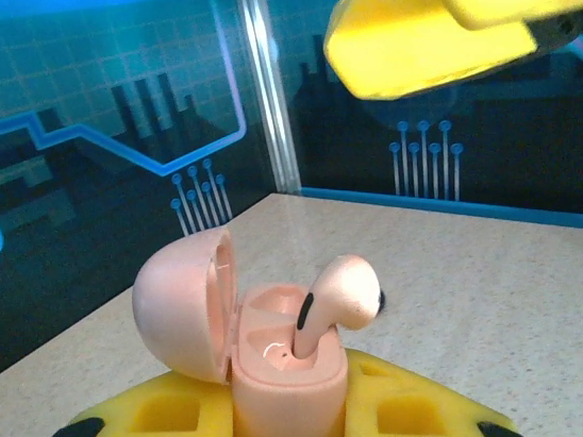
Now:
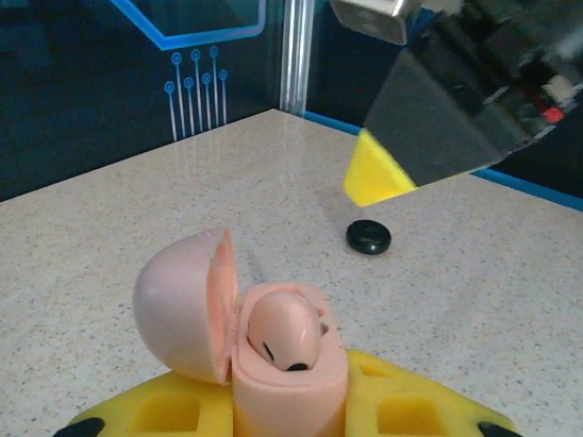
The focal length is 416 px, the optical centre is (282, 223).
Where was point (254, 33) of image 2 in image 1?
[239, 137]
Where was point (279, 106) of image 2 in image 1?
[276, 190]
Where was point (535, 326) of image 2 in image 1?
[526, 353]
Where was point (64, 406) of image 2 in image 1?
out of view
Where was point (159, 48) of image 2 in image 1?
[159, 175]
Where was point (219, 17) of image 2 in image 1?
[205, 135]
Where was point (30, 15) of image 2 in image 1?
[54, 184]
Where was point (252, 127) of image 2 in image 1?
[255, 216]
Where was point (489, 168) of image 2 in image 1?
[473, 203]
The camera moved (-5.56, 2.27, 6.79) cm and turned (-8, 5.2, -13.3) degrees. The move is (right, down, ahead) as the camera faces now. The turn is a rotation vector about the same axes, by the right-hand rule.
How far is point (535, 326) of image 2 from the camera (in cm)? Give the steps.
Same point in image 1: (526, 353)
Lens distortion: small
With the camera's turn undone = (526, 353) rotated by (8, -5.2, 13.3) degrees = (443, 331)
Parallax in x = 443 - 535 = -92 px
Pixels from centre = 443 - 282 = 161 px
Depth = (focal length * move right - pixels from centre * move ahead) / parallax = (416 * (-5.56) - 161 * 6.79) / (-92) = (-2312.96 - 1093.19) / (-92) = -3406.15 / (-92) = 37.0 cm
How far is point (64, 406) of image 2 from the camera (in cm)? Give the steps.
Same point in image 1: out of view, so can't triangulate
Estimated depth: about 28.4 cm
